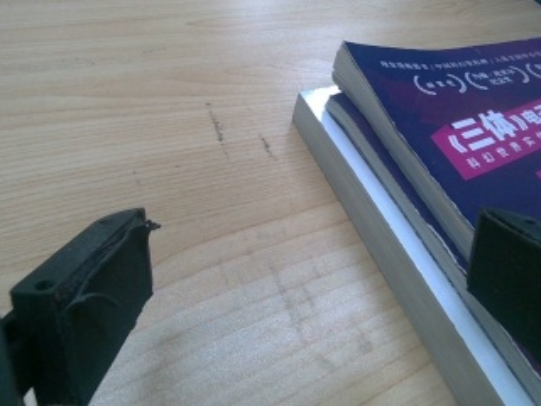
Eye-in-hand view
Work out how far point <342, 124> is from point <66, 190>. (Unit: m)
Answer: 0.125 m
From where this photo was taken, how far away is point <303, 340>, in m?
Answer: 0.132 m
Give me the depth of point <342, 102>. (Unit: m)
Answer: 0.169 m
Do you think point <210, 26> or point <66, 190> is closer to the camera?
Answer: Point <66, 190>
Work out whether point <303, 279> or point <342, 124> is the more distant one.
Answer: Point <342, 124>
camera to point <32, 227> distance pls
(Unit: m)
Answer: 0.144 m
